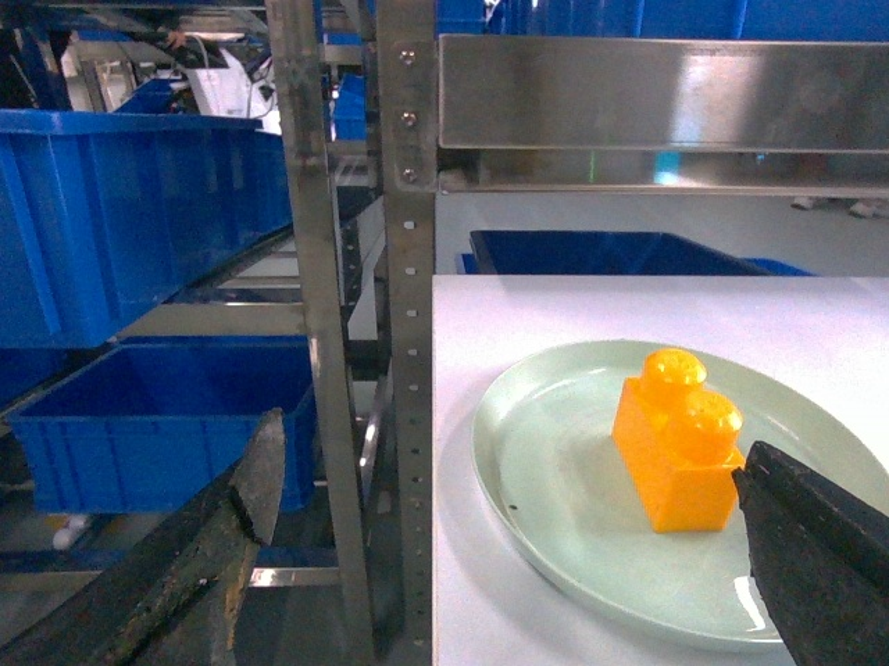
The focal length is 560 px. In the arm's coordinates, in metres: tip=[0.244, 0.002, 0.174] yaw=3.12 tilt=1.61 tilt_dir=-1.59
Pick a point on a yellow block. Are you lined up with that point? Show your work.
Yellow block: pixel (678, 441)
Going straight down, the gripper lands: below the picture
Offset right in the picture ≈ 0.078 m
Offset up in the picture ≈ 0.098 m
Picture right, in the arm's axes = (cos(yaw), sin(yaw)) = (cos(3.12), sin(3.12)) = (-1.000, 0.022)
Picture up, in the arm's axes = (-sin(yaw), cos(yaw)) = (-0.022, -1.000)
Move = offset right × picture right + offset up × picture up = 0.078 × (-1.000, 0.022) + 0.098 × (-0.022, -1.000) = (-0.080, -0.096) m
Goal = tip + move = (0.244, 0.002) + (-0.080, -0.096) = (0.164, -0.094) m
Length of the move = √((-0.080)² + (-0.096)²) = 0.125 m
Lined up (within 0.02 m)? 0.125 ≥ 0.02, so no
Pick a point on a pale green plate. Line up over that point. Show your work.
Pale green plate: pixel (535, 486)
Going straight down, the gripper lands: below the picture
Offset right in the picture ≈ 0.027 m
Offset up in the picture ≈ 0.118 m
Picture right, in the arm's axes = (cos(yaw), sin(yaw)) = (cos(3.12), sin(3.12)) = (-1.000, 0.022)
Picture up, in the arm's axes = (-sin(yaw), cos(yaw)) = (-0.022, -1.000)
Move = offset right × picture right + offset up × picture up = 0.027 × (-1.000, 0.022) + 0.118 × (-0.022, -1.000) = (-0.030, -0.117) m
Goal = tip + move = (0.244, 0.002) + (-0.030, -0.117) = (0.214, -0.115) m
Length of the move = √((-0.030)² + (-0.117)²) = 0.121 m
Lined up before moving (within 0.02 m)? 0.121 ≥ 0.02, so no
